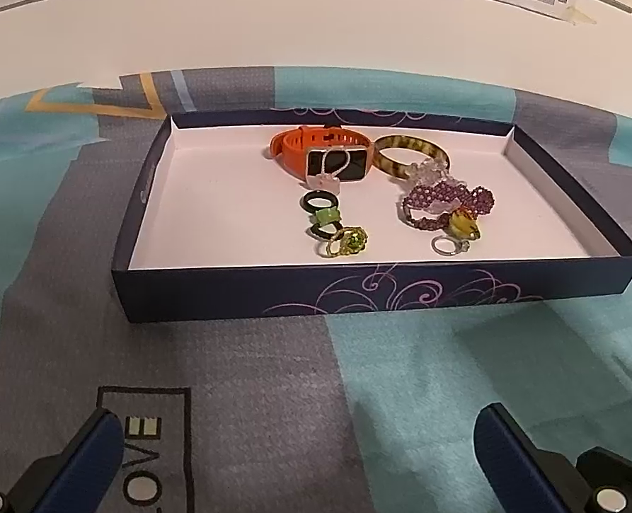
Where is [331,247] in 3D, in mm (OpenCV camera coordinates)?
(9, -5, 243)

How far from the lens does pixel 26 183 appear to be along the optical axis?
284 millimetres

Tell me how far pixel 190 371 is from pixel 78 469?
0.325 feet

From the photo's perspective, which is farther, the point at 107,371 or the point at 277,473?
the point at 107,371

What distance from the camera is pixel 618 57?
40.6 cm

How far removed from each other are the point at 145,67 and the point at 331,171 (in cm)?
22.1

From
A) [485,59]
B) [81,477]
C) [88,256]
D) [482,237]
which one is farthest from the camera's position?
[485,59]

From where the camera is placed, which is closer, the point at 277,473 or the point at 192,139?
the point at 277,473

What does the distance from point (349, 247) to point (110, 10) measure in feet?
1.030

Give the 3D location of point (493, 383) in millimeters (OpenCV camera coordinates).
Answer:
(81, 56, 179)

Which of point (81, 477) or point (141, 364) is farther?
point (141, 364)

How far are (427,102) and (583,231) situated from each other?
0.674 feet

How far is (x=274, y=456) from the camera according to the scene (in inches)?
5.81

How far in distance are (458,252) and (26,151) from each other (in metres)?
0.394

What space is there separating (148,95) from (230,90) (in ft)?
0.251

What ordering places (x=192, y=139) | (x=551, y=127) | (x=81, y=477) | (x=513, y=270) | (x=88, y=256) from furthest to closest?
(x=551, y=127), (x=192, y=139), (x=88, y=256), (x=513, y=270), (x=81, y=477)

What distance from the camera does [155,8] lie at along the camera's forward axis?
0.330 meters

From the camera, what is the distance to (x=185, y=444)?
5.80 inches

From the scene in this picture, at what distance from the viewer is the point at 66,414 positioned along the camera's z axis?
0.148 m

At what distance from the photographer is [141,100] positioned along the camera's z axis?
0.362 meters

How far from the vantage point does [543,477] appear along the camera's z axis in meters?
0.071

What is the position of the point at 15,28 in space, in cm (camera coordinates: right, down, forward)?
(-28.5, -22.9, 30.4)

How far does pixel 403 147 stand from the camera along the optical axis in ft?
1.160
